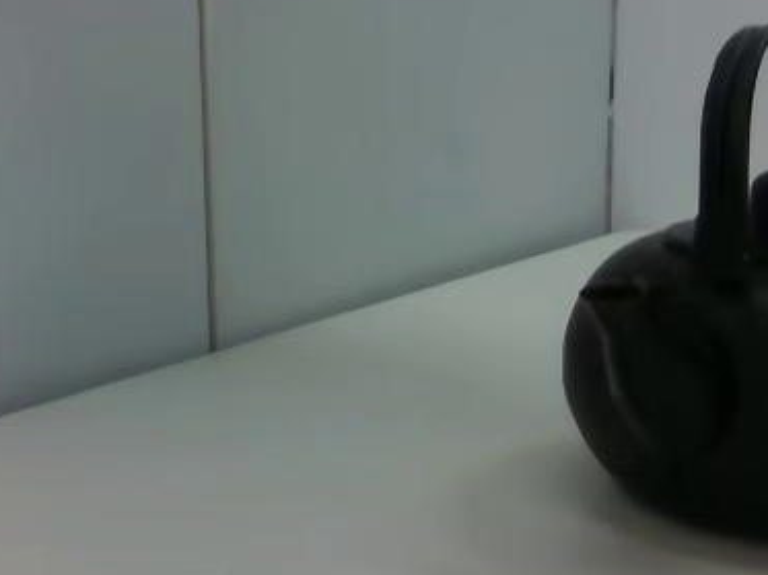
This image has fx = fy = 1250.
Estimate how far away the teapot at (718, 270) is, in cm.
38.0
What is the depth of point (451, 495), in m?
0.428
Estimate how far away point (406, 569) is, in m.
0.374
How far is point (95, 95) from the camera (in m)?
0.552
